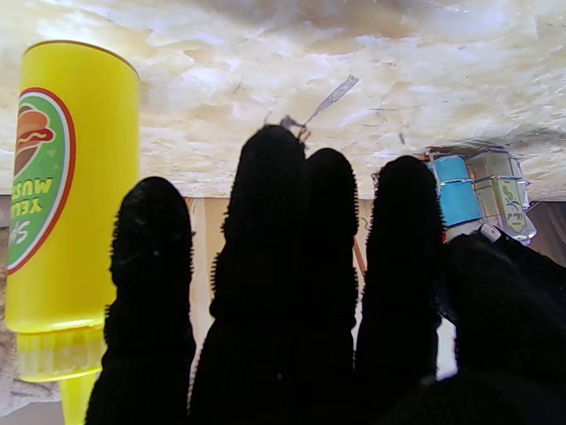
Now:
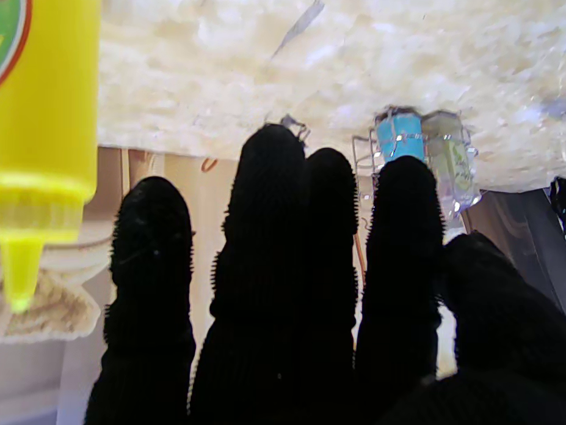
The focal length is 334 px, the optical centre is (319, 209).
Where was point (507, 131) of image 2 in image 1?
[562, 155]
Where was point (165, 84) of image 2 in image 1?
[203, 151]
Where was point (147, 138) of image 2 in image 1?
[188, 188]
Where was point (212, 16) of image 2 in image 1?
[245, 98]
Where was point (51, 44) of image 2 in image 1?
[95, 176]
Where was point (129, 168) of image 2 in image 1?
hidden
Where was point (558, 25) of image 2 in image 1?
out of view
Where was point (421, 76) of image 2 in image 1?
[464, 122]
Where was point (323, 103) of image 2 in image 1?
[359, 150]
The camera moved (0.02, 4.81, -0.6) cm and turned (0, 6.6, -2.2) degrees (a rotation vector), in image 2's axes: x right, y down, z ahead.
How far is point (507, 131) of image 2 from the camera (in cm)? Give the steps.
Match in image 1: (562, 155)
Lens distortion: small
With the camera's turn undone = (562, 155) rotated by (0, -6.6, 2.2) degrees = (509, 167)
Shift in y = 167 - 131 = 36 px
Pixels from centre = 167 - 209 = -42 px
Depth = (focal length × move down - pixels from centre × move ahead) / shift = (334 × 4.81 - (-42) × (-0.6)) / 36 = (1606.54 - 25.2) / 36 = 1581.34 / 36 = 43.9 cm
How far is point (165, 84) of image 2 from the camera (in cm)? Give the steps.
Match in image 1: (203, 151)
Lens distortion: small
With the camera's turn undone = (203, 151) rotated by (0, -6.6, 2.2) degrees = (160, 143)
Shift in y = 143 - 84 = 59 px
Pixels from centre = 143 - 209 = -66 px
Depth = (focal length × move down - pixels from centre × move ahead) / shift = (334 × 4.81 - (-66) × (-0.6)) / 59 = (1606.54 - 39.6) / 59 = 1566.94 / 59 = 26.6 cm
